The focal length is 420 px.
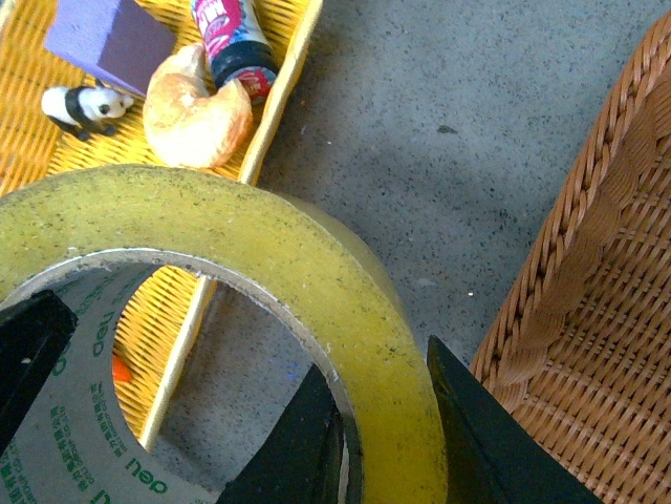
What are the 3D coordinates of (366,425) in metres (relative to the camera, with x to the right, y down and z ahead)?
(0.005, 0.030, 0.073)

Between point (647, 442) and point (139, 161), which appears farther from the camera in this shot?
point (139, 161)

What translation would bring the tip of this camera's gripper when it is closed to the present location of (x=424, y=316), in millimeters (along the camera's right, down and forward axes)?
(50, 17, 176)

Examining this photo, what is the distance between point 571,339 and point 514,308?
0.223ft

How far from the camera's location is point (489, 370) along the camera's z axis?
0.200 metres

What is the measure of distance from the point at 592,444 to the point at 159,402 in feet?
0.864

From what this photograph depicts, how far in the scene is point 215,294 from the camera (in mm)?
328

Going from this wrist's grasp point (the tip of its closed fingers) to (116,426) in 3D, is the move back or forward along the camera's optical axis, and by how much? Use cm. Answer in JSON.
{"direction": "forward", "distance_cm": 1.9}

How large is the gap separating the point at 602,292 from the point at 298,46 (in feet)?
0.751

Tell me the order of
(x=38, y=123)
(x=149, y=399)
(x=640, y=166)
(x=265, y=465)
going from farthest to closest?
(x=38, y=123)
(x=149, y=399)
(x=640, y=166)
(x=265, y=465)

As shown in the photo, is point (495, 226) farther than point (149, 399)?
No

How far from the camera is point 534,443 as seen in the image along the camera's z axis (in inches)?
2.57

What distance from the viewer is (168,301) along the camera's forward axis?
33.3cm

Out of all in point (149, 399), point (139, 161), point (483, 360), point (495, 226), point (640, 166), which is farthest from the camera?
point (139, 161)

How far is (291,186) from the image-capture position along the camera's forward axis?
0.318 meters

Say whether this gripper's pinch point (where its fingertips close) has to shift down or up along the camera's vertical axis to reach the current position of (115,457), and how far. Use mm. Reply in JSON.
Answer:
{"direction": "down", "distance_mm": 33}

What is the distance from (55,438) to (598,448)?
9.99 inches

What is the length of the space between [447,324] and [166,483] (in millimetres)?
194

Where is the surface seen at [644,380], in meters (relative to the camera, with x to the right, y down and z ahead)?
(0.167, 0.067, 0.224)

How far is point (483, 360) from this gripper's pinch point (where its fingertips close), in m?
0.123

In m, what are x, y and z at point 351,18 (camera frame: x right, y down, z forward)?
(0.012, -0.181, 0.314)

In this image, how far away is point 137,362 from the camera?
0.337m

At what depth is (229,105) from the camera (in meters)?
0.279

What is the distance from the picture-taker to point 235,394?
31.5cm

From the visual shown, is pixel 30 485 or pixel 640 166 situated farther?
pixel 640 166

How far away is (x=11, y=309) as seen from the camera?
7.5 cm
